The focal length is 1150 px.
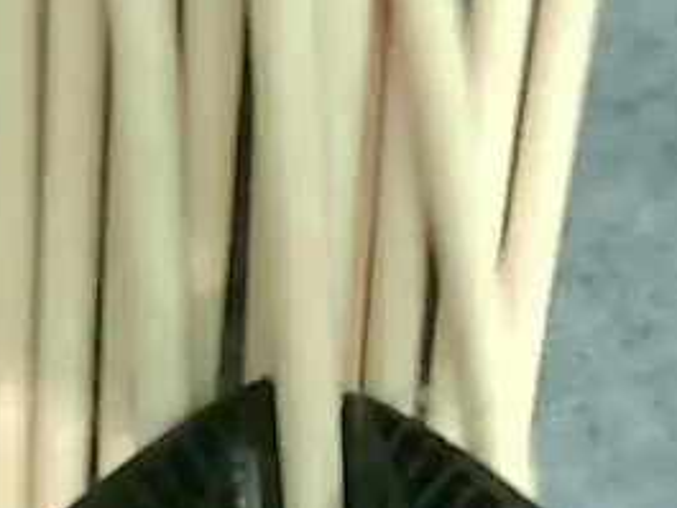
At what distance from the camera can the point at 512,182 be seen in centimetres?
12.6

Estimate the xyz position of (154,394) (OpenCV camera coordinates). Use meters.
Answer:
(-0.019, 0.015, 0.124)

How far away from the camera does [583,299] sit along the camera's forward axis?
133 mm

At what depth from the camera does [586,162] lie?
128mm

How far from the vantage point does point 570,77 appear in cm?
12.3

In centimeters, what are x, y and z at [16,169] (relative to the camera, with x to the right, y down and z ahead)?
(-3.3, -0.9, 12.1)

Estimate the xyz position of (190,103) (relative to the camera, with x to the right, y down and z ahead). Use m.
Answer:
(-0.015, -0.016, 0.120)

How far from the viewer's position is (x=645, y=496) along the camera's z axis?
5.56 inches

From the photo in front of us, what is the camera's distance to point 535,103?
123 millimetres

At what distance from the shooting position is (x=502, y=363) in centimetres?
12.5

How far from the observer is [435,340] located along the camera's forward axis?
0.127m

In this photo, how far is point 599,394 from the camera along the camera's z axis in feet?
0.449
